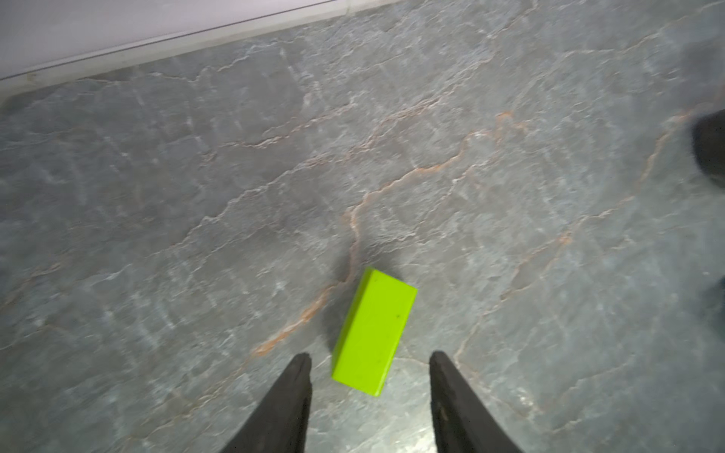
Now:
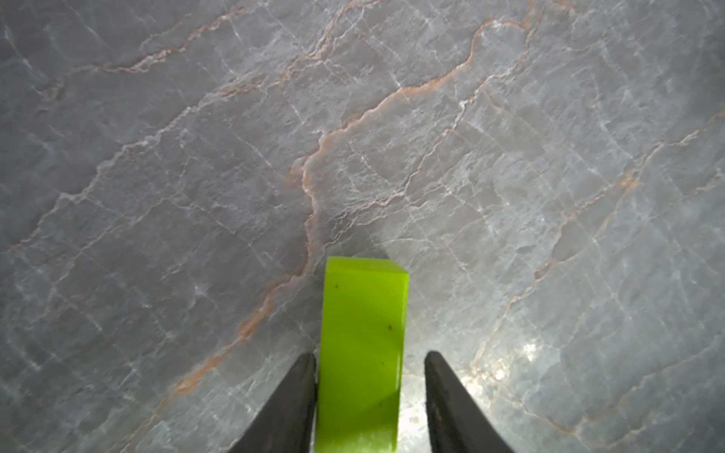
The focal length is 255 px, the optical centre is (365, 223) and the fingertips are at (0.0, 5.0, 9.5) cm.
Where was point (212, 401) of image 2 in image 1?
[278, 362]
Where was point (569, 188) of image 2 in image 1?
[524, 240]
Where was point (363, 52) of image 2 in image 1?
[394, 145]
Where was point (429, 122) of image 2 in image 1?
[432, 190]
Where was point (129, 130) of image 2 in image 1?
[250, 181]
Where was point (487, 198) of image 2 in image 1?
[469, 242]
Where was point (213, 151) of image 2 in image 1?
[298, 198]
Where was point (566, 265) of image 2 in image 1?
[522, 292]
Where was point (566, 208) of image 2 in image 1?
[522, 253]
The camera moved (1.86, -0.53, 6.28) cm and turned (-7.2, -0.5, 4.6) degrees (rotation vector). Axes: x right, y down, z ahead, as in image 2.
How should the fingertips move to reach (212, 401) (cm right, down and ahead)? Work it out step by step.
Same point in image 1: (278, 362)
Lens distortion: small
Corrected for the turn = (278, 362) rotated by (7.2, 0.5, -4.6) degrees = (295, 329)
Disparity in x = 295 - 212 = 83 px
Pixels from centre = 295 - 365 = -70 px
Depth = (focal length × move right - pixels from centre × move ahead) / disparity = (255 × 1.86 - (-70) × 6.28) / 83 = (474.3 - (-439.6)) / 83 = 913.9 / 83 = 11.0 cm
Right of the camera ≈ -6.6 cm
Down from the camera ≈ 7.2 cm
From the fingertips = (right, down, depth) - fingertips = (-6.6, 7.2, 11.0) - (0.0, 5.0, 9.5) = (-6.6, 2.2, 1.5) cm
Between the fingers? no
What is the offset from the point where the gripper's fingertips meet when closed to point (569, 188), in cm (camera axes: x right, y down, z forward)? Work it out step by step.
Same point in image 1: (524, 240)
Lens distortion: small
Corrected for the turn = (524, 240) rotated by (7.2, 0.5, -4.6) degrees = (527, 195)
Disparity in x = 527 - 569 = -42 px
Pixels from centre = 527 - 365 = 162 px
Depth = (focal length × move right - pixels from centre × move ahead) / disparity = (255 × 1.86 - 162 × 6.28) / (-42) = (474.3 - 1017.36) / (-42) = -543.06 / (-42) = 12.9 cm
Right of the camera ≈ 10.3 cm
Down from the camera ≈ -1.6 cm
From the fingertips = (right, down, depth) - fingertips = (10.3, -1.6, 12.9) - (0.0, 5.0, 9.5) = (10.3, -6.6, 3.4) cm
Between the fingers? no
